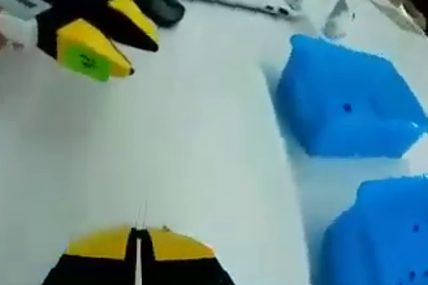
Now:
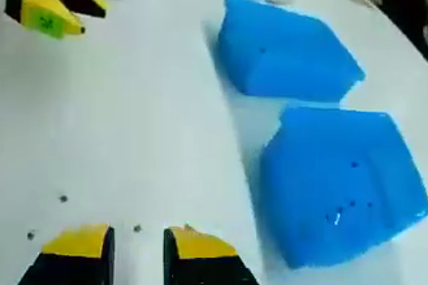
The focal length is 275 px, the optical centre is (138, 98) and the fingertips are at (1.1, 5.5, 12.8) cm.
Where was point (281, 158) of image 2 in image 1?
[350, 233]
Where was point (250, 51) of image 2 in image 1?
[321, 102]
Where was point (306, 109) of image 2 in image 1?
[381, 180]
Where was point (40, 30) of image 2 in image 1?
[81, 71]
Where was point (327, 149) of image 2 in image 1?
[394, 216]
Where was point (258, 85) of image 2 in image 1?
[327, 143]
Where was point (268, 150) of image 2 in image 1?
[336, 224]
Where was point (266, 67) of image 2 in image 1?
[339, 123]
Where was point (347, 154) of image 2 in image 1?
[411, 217]
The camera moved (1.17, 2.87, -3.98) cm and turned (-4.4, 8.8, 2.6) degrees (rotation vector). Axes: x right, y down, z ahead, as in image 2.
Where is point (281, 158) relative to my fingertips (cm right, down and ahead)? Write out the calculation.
Match in image 1: (350, 233)
Lens distortion: too large to triangulate
Depth ~ 18.6 cm
Right of the camera ~ 10.9 cm
Down from the camera ~ 4.5 cm
From the fingertips = (right, down, depth) - fingertips = (10.9, 4.5, 18.6) - (1.1, 5.5, 12.8) = (9.8, -1.0, 5.8) cm
Would the fingertips close on that exact spot? no
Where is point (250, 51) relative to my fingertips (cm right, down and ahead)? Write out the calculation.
Match in image 1: (321, 102)
Lens distortion: too large to triangulate
Depth ~ 25.1 cm
Right of the camera ~ 11.0 cm
Down from the camera ~ -4.6 cm
From the fingertips = (right, down, depth) - fingertips = (11.0, -4.6, 25.1) - (1.1, 5.5, 12.8) = (9.9, -10.1, 12.3) cm
Would the fingertips close on that exact spot? no
